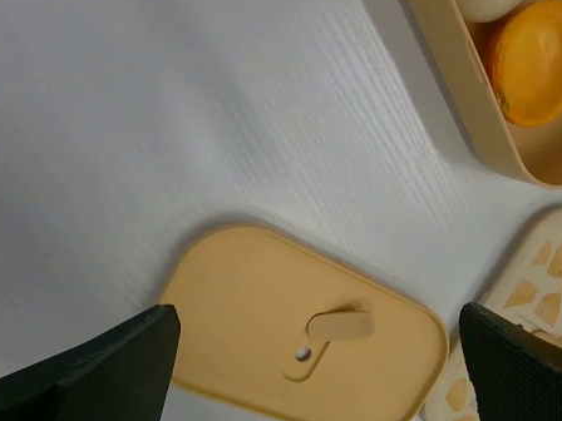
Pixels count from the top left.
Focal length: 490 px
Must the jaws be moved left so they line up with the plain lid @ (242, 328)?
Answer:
Yes.
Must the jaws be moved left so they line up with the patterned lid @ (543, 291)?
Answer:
No.
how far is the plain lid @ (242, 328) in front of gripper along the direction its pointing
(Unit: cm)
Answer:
6.3 centimeters.
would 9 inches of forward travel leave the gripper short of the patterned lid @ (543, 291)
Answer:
No.
